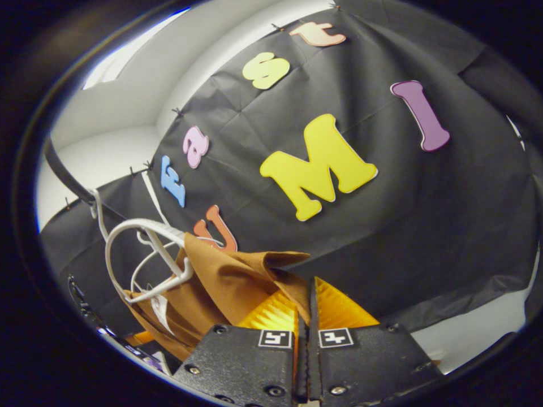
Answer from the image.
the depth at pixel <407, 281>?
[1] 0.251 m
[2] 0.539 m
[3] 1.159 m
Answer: 2
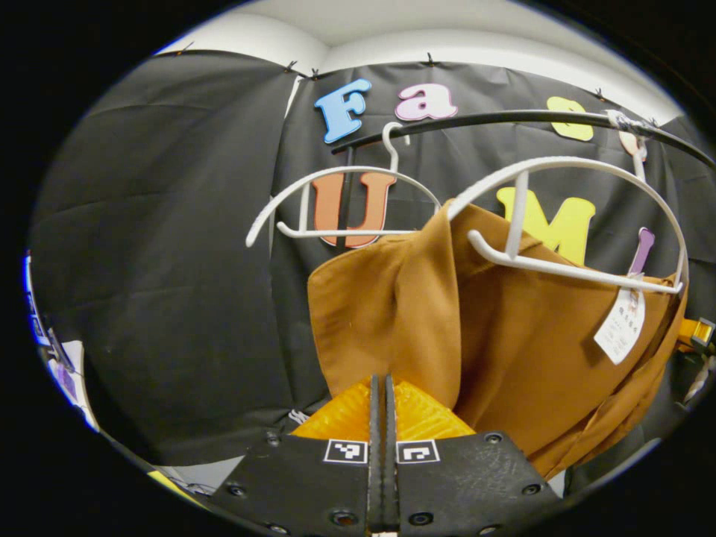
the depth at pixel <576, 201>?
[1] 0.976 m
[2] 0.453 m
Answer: 2
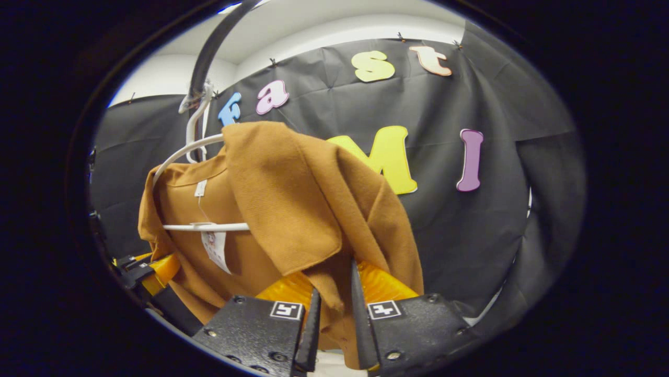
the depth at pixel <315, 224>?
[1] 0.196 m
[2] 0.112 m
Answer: 2
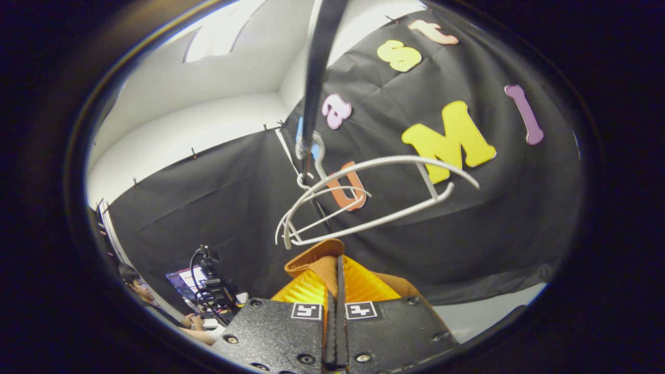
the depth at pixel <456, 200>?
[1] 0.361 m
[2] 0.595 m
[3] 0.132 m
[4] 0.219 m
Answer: 2
